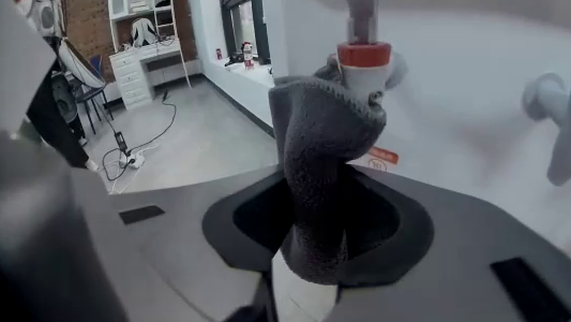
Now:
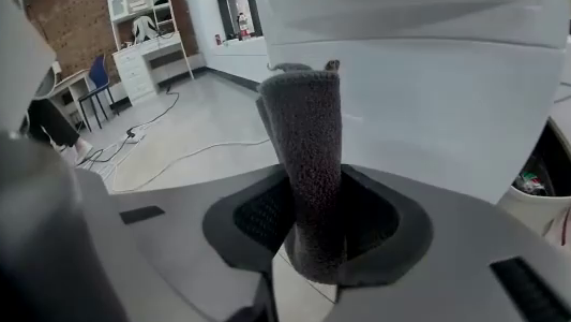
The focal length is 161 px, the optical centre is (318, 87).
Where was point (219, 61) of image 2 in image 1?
[218, 75]
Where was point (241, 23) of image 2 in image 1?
[246, 52]
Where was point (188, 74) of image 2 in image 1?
[184, 81]
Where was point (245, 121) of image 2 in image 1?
[248, 165]
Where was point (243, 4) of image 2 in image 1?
[248, 23]
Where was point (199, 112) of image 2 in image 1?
[199, 141]
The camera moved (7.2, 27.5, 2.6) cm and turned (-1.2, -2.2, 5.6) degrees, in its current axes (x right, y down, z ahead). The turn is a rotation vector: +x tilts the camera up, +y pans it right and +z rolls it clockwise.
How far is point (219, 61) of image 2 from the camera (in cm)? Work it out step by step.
Match in image 1: (218, 75)
Lens distortion: too large to triangulate
Depth by eye ≈ 170.1 cm
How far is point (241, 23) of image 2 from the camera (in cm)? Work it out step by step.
Match in image 1: (246, 52)
Lens distortion: too large to triangulate
Depth by eye ≈ 117.9 cm
